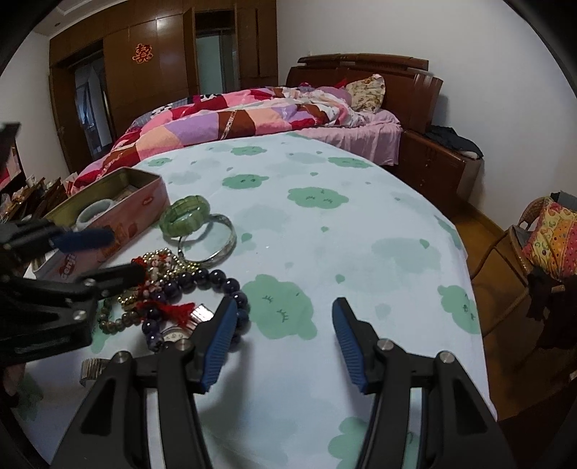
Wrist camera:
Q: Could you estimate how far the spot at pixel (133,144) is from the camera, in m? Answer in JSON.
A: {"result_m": 0.789}
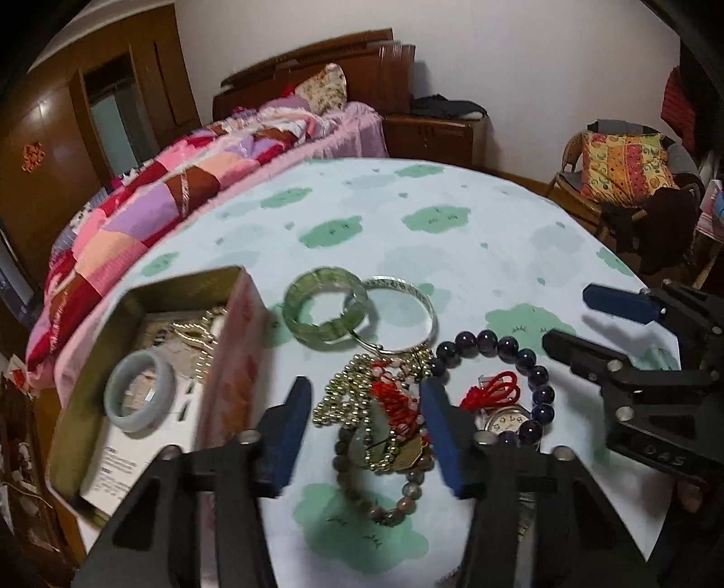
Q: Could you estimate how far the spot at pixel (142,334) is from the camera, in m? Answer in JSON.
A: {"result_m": 0.206}
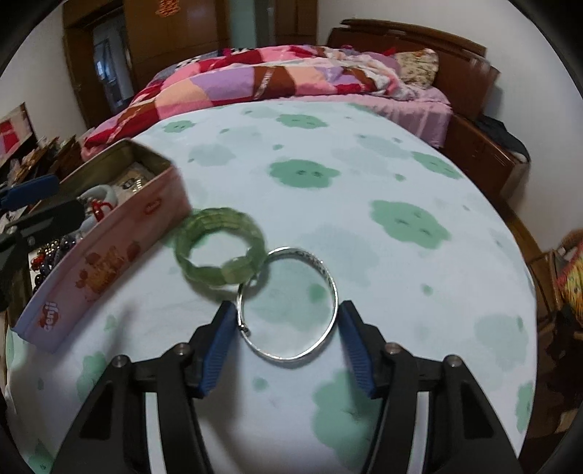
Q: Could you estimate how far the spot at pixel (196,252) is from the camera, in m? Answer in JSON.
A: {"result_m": 0.153}
